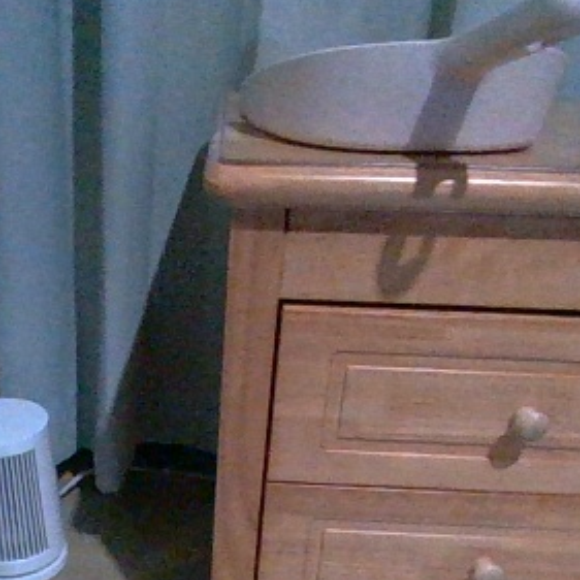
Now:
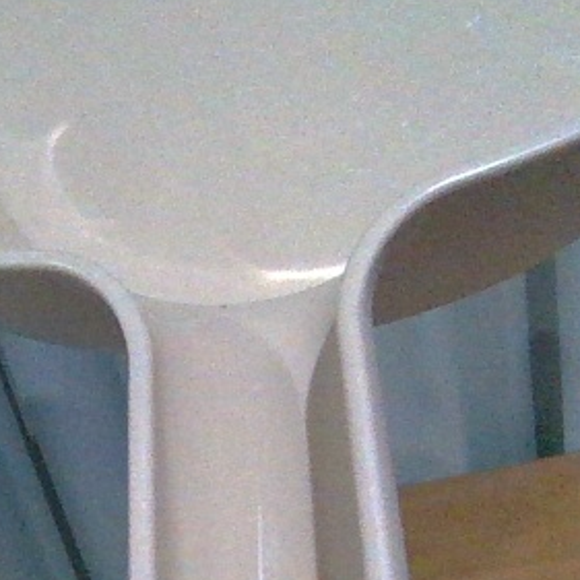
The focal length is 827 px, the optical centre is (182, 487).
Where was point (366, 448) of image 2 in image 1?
moved
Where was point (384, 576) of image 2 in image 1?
moved
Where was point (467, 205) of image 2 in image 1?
moved
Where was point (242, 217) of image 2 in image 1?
out of view
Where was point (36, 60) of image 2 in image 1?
out of view
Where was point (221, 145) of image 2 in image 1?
out of view
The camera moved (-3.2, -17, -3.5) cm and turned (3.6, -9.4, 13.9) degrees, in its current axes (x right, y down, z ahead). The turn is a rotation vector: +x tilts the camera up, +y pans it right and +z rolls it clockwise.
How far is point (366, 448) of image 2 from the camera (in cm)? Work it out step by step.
Same point in image 1: it moved, so can't triangulate
Depth: about 8.6 cm
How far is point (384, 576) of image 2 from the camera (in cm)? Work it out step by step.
Same point in image 1: it moved, so can't triangulate
Depth: about 8.0 cm
